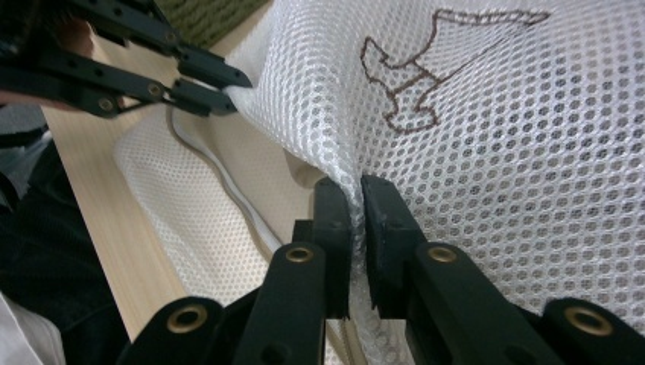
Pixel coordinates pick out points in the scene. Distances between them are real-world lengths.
[request] I want to know how far the spot at x=233, y=204 is from the spot at x=390, y=154.
[reply] ~12.2 centimeters
[request] In three-dimensional space, how far apart are the spot at x=47, y=236 and the spot at x=259, y=251?
[reply] About 22.0 centimeters, straight-line.
[request] The spot at x=47, y=236 and the spot at x=603, y=280: which one is nearer to the camera?
[reply] That's the spot at x=603, y=280.
[request] what is the distance from camera to the spot at x=259, y=251 minus the distance to the spot at x=390, y=154
[reply] 4.9 centimeters farther.
